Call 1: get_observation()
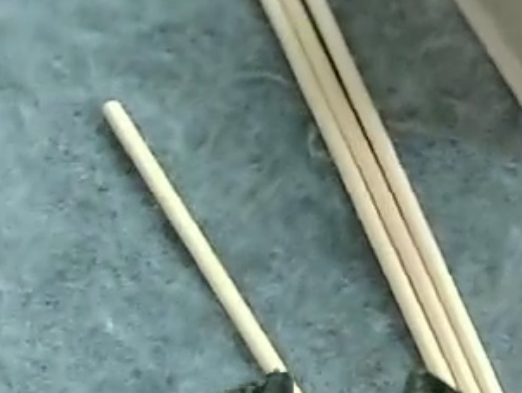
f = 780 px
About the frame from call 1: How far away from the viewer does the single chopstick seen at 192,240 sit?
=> Approximately 22.8 centimetres.
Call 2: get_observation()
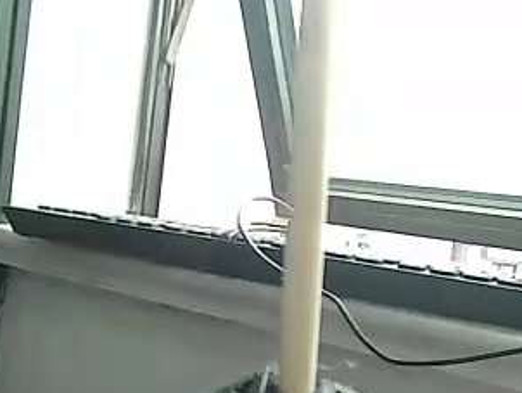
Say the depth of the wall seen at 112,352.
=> That's 62.0 centimetres.
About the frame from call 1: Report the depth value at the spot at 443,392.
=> It's 11.8 centimetres away.
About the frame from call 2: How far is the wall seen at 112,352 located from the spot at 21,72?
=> Just about 25.5 centimetres.
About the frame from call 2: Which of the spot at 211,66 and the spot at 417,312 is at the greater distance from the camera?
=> The spot at 211,66, I'd say.
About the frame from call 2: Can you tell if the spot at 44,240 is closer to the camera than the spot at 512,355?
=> no
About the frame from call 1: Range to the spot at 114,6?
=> That's 25.0 centimetres.
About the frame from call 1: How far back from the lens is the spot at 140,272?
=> The spot at 140,272 sits about 22.8 centimetres away.
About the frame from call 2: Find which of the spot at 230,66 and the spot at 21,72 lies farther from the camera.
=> the spot at 230,66
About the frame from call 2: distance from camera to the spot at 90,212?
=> That's 57.5 centimetres.
